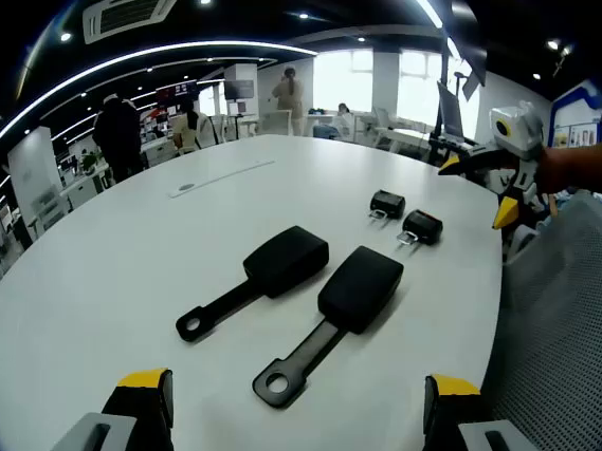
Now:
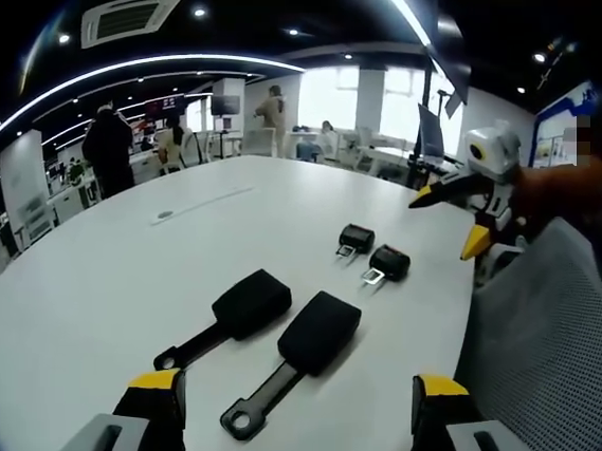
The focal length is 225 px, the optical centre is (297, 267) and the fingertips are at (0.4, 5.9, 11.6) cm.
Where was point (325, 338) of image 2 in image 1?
[369, 292]
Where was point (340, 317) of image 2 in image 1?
[382, 271]
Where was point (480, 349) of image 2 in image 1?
[512, 319]
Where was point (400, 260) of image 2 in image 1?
[433, 224]
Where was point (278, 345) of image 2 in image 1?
[318, 301]
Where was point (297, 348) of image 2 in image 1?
[338, 303]
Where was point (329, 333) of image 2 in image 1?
[372, 288]
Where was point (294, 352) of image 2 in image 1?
[335, 308]
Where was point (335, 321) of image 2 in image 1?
[378, 275]
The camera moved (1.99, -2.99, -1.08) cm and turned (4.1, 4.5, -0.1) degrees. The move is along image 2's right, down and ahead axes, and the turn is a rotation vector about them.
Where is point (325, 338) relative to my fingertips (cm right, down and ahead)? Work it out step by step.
In image 1: (369, 292)
Lens distortion: too large to triangulate
Depth ~ 18.5 cm
Right of the camera ~ 2.4 cm
Down from the camera ~ 6.1 cm
Offset = (right, down, depth) - fingertips = (2.4, 6.1, 18.5) - (0.4, 5.9, 11.6) = (2.0, 0.2, 6.9) cm
Between the fingers? no
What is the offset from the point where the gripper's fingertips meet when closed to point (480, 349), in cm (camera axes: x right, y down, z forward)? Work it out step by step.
In image 1: (512, 319)
Lens distortion: too large to triangulate
Depth ~ 18.4 cm
Right of the camera ~ 21.4 cm
Down from the camera ~ 9.5 cm
Offset = (right, down, depth) - fingertips = (21.4, 9.5, 18.4) - (0.4, 5.9, 11.6) = (21.0, 3.6, 6.8) cm
Between the fingers? no
